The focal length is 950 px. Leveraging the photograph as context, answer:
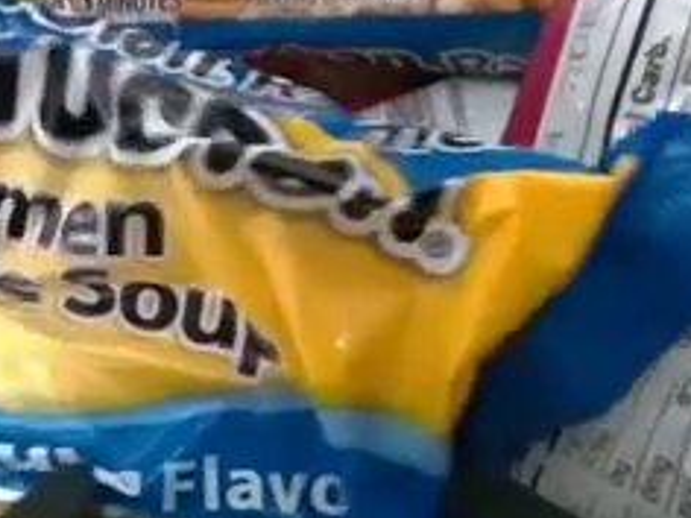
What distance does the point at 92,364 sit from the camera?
0.311 ft

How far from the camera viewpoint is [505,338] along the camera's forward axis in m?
0.095

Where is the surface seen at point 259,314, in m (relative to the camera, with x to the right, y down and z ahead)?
(-0.009, 0.006, 0.093)

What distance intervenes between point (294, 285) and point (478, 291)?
17mm

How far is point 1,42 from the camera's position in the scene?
0.312 feet

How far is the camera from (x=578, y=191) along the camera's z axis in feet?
0.296

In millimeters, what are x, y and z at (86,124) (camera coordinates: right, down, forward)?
(-26, -14, 93)

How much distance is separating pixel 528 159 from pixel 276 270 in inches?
1.01

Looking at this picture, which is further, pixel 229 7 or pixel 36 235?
pixel 229 7

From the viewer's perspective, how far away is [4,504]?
0.320 feet

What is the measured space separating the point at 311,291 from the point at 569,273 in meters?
0.024

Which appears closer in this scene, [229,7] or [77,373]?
[77,373]

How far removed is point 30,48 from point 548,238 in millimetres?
54

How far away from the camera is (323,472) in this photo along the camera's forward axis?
0.307ft

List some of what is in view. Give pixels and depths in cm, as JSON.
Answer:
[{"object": "yellow-and-blue Maruchan packet", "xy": [109, 314], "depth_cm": 9.4}]

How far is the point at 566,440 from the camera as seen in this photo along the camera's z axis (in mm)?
100

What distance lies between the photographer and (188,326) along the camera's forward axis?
0.308 ft

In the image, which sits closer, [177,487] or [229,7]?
[177,487]
